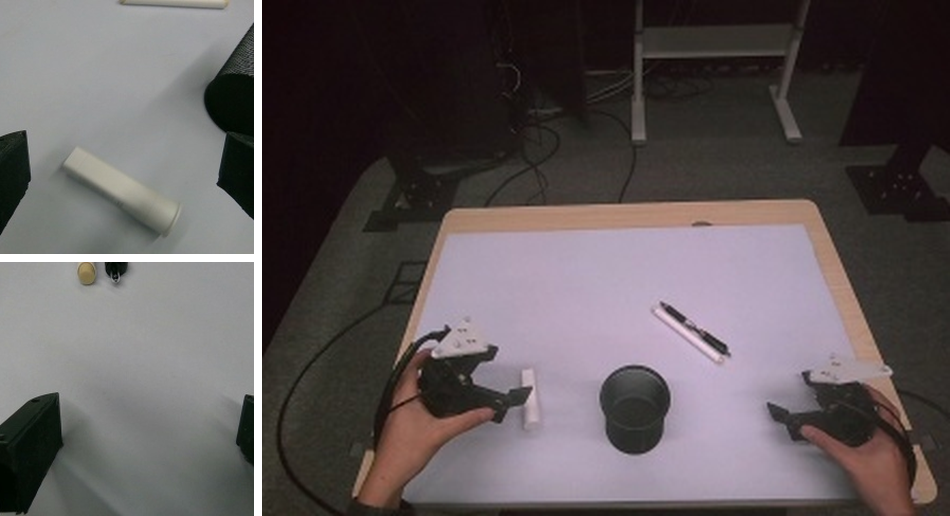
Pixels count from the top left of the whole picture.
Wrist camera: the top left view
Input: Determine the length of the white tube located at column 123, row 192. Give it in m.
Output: 0.088 m.
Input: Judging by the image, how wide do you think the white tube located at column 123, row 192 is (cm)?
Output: 2.1 cm.
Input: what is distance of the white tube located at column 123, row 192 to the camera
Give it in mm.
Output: 163 mm.
